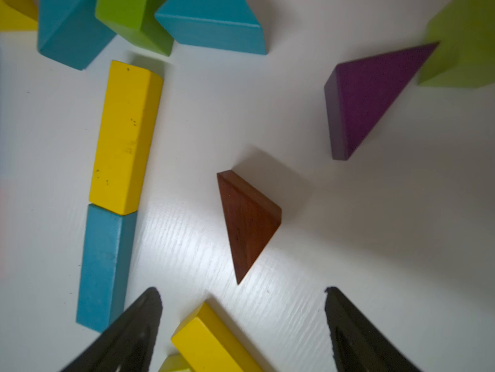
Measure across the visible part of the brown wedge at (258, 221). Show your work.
Real size: about 3.0 cm
Opposite edges: (227, 228), (281, 217)
Size in the image = sqrt((281 - 227)^2 + (228 - 217)^2) = 55 px
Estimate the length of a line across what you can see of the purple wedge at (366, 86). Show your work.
Real size: about 3.0 cm
Opposite edges: (338, 64), (390, 105)
Size in the image = sqrt((390 - 338)^2 + (105 - 64)^2) = 66 px
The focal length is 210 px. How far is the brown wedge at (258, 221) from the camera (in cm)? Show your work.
Distance from the camera = focal length * real size / size in the image = 210 * 3.0 / 55 = 11.5 cm
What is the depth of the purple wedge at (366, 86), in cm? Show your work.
Distance from the camera = focal length * real size / size in the image = 210 * 3.0 / 66 = 9.5 cm
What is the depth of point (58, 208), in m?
0.164
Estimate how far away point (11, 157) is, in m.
0.167
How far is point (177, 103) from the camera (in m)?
0.139
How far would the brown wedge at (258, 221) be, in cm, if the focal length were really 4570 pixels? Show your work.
Distance from the camera = focal length * real size / size in the image = 4570 * 3.0 / 55 = 249.3 cm
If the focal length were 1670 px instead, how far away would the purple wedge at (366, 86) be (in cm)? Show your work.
Distance from the camera = focal length * real size / size in the image = 1670 * 3.0 / 66 = 75.9 cm
